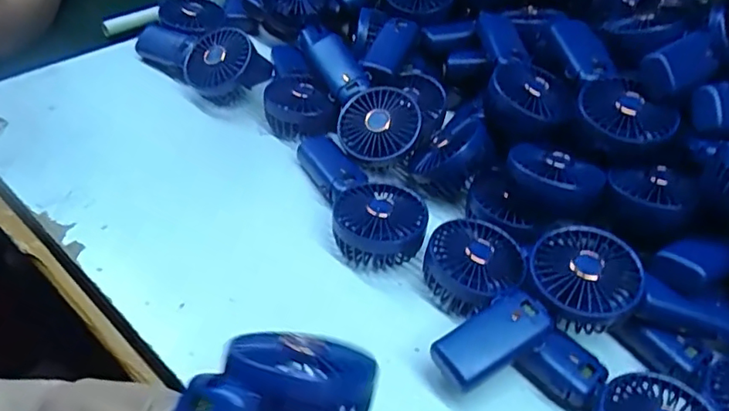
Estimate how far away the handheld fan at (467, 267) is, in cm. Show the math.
Edge pixels: (422, 268), (526, 268)
True size ≈ 9.3 cm
Apparent size = 526 - 422 = 104 px
Focal length ≈ 560 px
Distance from the camera = focal length × true size / apparent size = 560 × 9.3 / 104 = 50.1 cm
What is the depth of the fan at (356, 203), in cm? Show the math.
Edge pixels: (297, 157), (424, 239)
True size ≈ 14.9 cm
Apparent size = √((424 - 297)² + (239 - 157)²) = 151 px
Distance from the camera = focal length × true size / apparent size = 560 × 14.9 / 151 = 55.3 cm
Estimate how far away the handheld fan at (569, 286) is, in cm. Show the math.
Edge pixels: (463, 391), (620, 238)
True size ≈ 17.2 cm
Apparent size = √((620 - 463)² + (391 - 238)²) = 219 px
Distance from the camera = focal length × true size / apparent size = 560 × 17.2 / 219 = 44.0 cm
